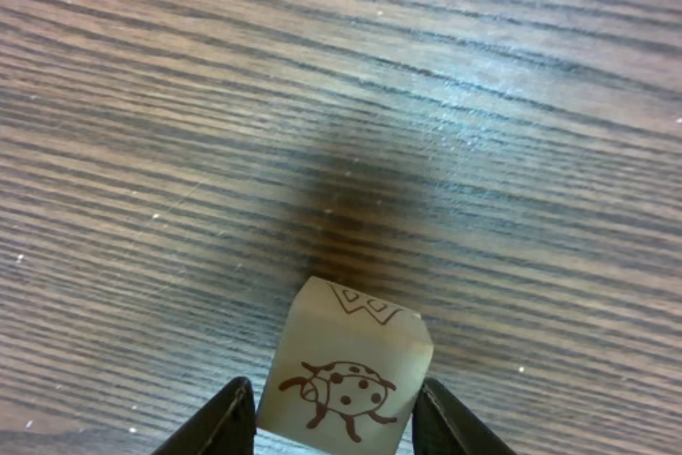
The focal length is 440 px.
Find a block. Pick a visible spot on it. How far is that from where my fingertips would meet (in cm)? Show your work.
Where the fingertips would meet: pixel (331, 402), depth ~ 9.5 cm
Block: pixel (353, 358), depth ~ 8.8 cm
Ahead = object depth - fingertip depth = 8.8 - 9.5 = -0.7 cm
Right of the fingertips ~ 0.4 cm
Down from the fingertips ~ -1.1 cm
Distance = sqrt(ahead**2 + right**2 + down**2) = sqrt((-0.7)**2 + 0.4**2 + (-1.1)**2) = 1.4 cm
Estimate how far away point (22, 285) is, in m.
0.13
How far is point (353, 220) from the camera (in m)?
0.12
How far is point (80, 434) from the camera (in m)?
0.13
